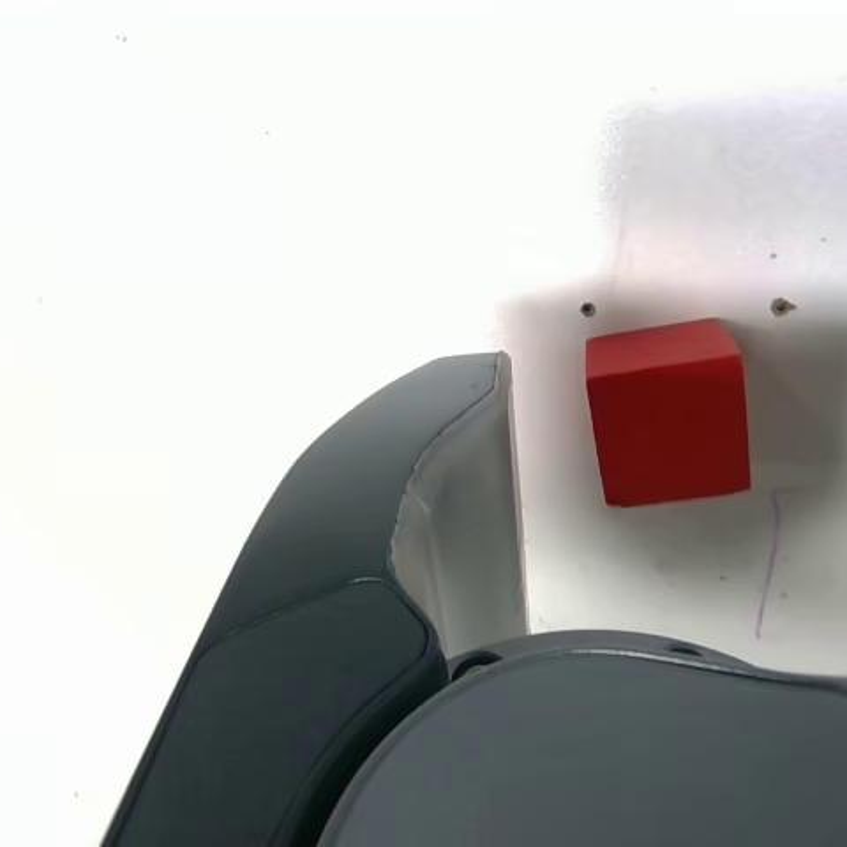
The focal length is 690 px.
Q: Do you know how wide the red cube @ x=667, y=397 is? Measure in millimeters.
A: 40 mm
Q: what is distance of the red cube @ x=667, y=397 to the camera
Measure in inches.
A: 7.1 in
